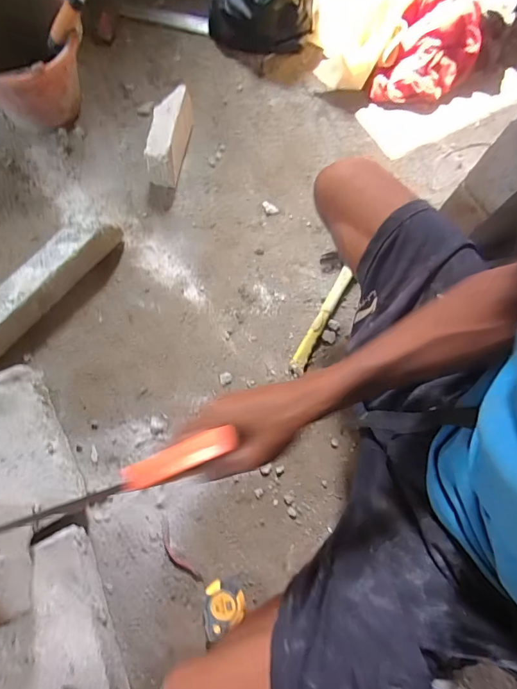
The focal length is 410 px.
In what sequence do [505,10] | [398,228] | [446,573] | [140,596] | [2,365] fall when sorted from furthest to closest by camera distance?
[505,10], [2,365], [140,596], [398,228], [446,573]

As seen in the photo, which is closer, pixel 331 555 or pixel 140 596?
pixel 331 555

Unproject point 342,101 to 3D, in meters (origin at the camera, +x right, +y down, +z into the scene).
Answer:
(0.189, -0.564, 0.995)

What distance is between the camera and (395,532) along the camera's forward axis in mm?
455

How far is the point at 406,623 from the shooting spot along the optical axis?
0.391 metres

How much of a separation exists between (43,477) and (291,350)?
1.543 ft

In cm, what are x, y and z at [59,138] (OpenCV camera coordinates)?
(-43.7, -44.9, 87.9)

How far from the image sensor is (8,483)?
577 mm

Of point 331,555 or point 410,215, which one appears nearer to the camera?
point 331,555

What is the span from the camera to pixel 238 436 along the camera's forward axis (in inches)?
13.36

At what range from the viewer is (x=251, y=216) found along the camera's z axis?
86.6 centimetres

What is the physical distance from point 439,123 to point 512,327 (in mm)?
838

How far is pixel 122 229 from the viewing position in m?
0.815

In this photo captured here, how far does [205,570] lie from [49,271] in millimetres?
573

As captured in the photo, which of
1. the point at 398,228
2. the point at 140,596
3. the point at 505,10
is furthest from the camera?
the point at 505,10

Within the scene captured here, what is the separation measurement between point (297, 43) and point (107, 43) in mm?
449

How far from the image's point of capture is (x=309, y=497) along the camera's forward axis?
0.697 metres

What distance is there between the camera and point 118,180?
0.872m

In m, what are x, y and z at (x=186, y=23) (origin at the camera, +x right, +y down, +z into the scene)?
(-0.183, -0.786, 1.027)

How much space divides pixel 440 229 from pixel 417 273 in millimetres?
68

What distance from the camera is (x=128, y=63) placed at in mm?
957

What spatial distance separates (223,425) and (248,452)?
0.031 metres

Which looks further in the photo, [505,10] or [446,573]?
[505,10]
